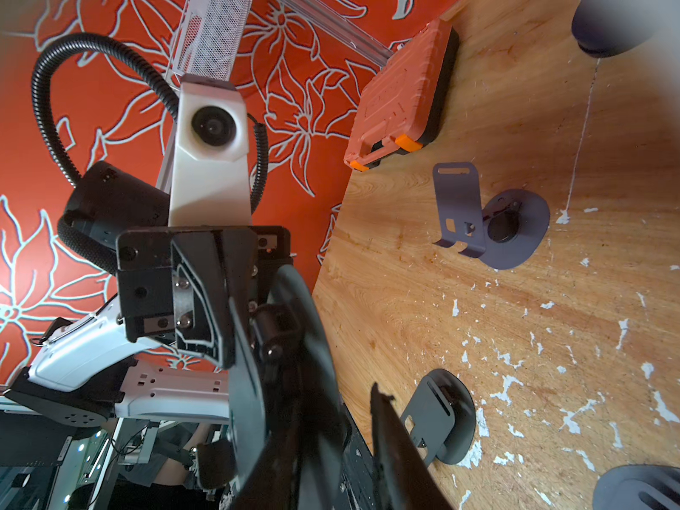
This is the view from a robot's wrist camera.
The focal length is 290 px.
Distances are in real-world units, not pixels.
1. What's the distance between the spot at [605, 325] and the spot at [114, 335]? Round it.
~48 centimeters
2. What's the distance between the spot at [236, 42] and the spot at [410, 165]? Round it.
~49 centimeters
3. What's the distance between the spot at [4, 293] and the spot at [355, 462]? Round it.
~80 centimeters
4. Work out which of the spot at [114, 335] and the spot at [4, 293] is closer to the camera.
the spot at [114, 335]
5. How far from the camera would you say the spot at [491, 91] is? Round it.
~39 centimeters
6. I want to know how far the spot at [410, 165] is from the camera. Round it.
~52 centimeters
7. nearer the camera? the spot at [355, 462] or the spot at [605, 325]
the spot at [605, 325]
